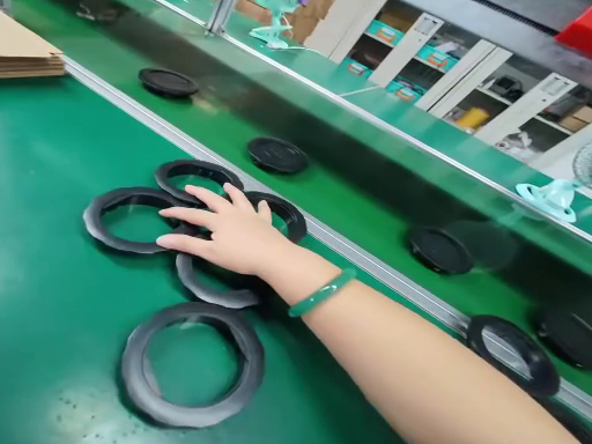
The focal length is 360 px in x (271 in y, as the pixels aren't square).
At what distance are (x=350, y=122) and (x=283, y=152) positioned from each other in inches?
14.68

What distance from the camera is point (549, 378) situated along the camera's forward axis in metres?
0.498

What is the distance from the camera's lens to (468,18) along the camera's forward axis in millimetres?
315

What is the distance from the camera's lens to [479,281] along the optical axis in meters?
0.629

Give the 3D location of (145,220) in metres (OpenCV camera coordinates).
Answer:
(-0.180, -0.003, 0.417)

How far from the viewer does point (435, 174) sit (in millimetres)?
1009

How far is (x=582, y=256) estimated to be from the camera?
0.962 metres

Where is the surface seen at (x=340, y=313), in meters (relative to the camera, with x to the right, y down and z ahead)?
(0.036, 0.100, 0.323)

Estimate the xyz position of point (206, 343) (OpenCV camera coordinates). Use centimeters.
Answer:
(-8.4, 14.7, 34.7)

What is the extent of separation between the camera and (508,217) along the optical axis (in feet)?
3.656

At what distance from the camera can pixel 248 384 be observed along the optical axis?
0.323 meters

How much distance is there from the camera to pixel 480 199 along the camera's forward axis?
105.5 cm

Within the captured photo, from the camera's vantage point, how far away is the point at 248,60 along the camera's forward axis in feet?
3.165
